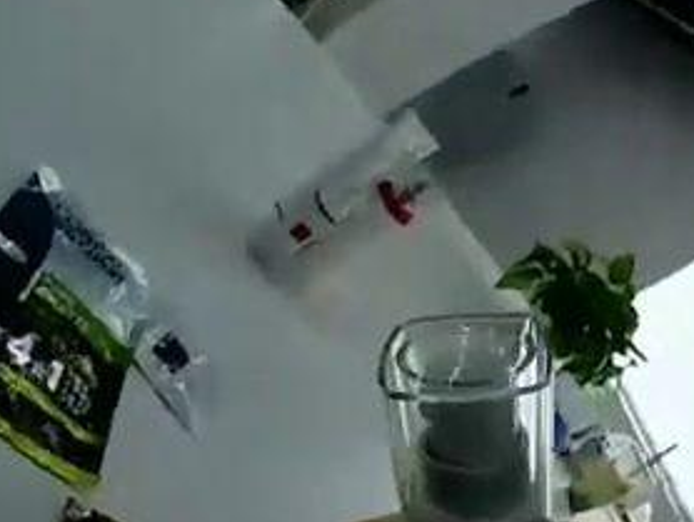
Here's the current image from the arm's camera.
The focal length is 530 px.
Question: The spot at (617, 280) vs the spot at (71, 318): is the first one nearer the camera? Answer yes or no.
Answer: No.

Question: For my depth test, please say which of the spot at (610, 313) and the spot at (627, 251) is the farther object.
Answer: The spot at (627, 251).

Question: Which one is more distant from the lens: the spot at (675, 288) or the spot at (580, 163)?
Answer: The spot at (580, 163).

